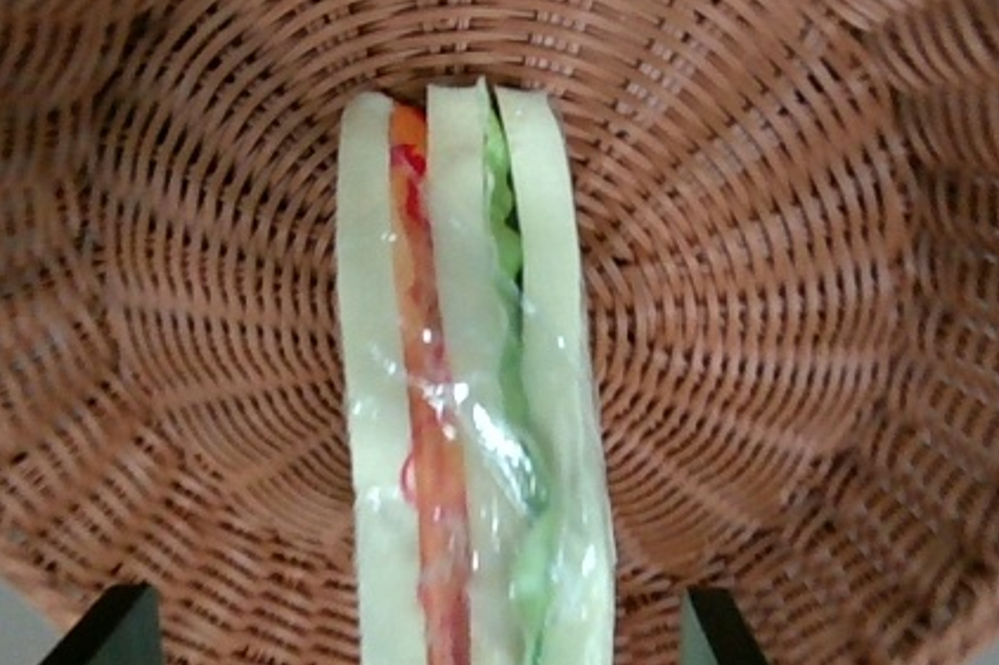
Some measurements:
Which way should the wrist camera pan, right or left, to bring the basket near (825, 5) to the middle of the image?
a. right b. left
a.
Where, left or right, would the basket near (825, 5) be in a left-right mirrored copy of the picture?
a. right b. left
b.
